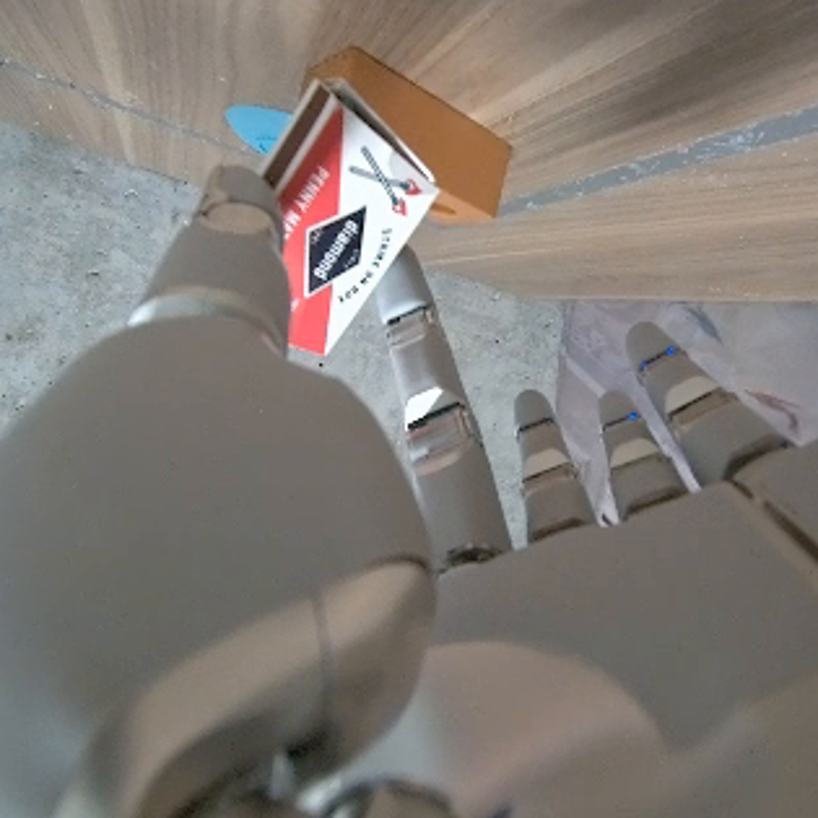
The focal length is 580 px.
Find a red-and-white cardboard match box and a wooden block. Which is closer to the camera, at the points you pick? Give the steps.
Red-and-white cardboard match box: pixel (354, 188), depth ≈ 12.6 cm
Wooden block: pixel (453, 141), depth ≈ 28.7 cm
Comparison: 12.6 < 28.7
Closer to the camera: red-and-white cardboard match box
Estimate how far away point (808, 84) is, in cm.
19.8
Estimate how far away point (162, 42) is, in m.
0.296
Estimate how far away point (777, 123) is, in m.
0.226
